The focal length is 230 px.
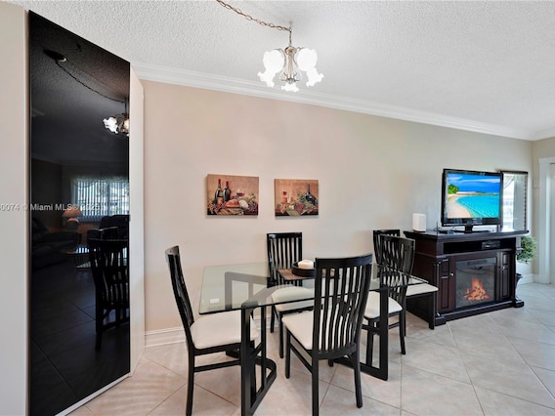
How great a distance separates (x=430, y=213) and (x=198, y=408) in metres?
3.57

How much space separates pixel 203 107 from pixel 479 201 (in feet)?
12.5

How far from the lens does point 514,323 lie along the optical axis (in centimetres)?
267

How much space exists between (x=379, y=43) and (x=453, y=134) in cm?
246

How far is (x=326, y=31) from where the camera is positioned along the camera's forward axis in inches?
70.4

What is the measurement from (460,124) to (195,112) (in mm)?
3806

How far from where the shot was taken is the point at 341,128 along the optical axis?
298 centimetres

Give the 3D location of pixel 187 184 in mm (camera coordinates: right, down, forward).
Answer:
(-930, -248, 2485)

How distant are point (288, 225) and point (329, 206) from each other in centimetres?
59

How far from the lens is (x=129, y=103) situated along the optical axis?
2.00m

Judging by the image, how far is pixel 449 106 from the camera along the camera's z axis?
304 cm

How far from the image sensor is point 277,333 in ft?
8.42

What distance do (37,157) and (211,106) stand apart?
152 centimetres

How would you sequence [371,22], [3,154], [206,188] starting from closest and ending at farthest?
[3,154] < [371,22] < [206,188]

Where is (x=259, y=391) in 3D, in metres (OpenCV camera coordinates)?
(-0.12, 1.30, 1.67)

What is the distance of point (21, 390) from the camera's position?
142 centimetres

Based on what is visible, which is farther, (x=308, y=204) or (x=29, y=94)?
(x=308, y=204)

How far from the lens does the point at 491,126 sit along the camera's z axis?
3.63 m

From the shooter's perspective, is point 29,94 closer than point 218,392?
Yes

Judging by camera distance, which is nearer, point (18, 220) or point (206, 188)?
point (18, 220)

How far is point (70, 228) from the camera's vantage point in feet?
5.29

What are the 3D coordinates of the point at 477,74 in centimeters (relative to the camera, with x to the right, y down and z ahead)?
(204, -135, 229)

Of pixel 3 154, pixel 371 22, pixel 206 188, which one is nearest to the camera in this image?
pixel 3 154
